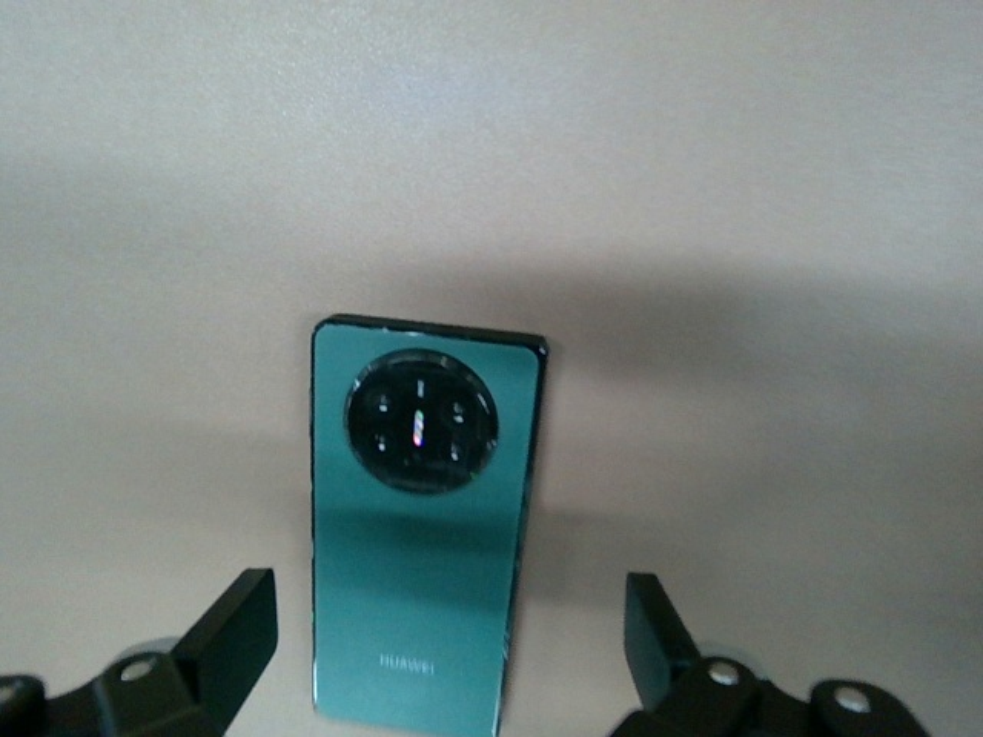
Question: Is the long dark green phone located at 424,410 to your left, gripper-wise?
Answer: yep

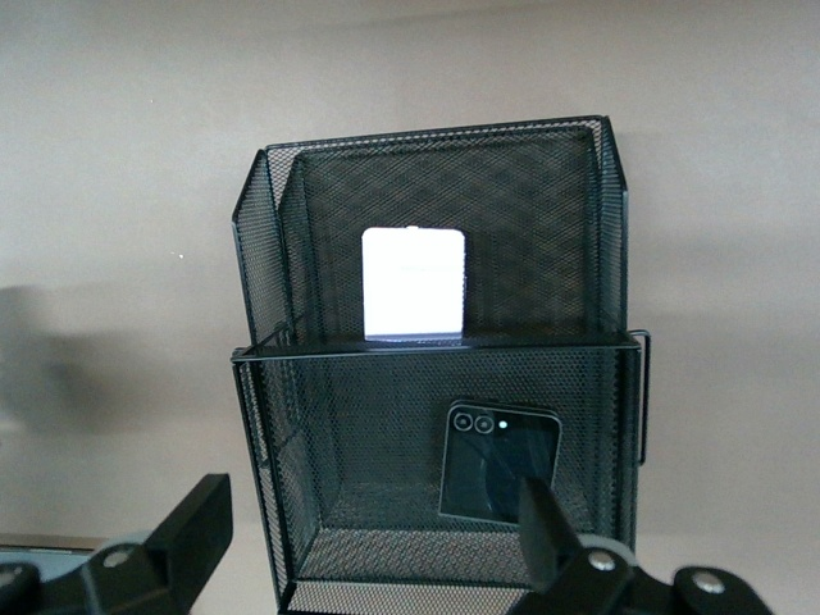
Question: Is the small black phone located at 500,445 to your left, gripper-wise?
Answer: nope

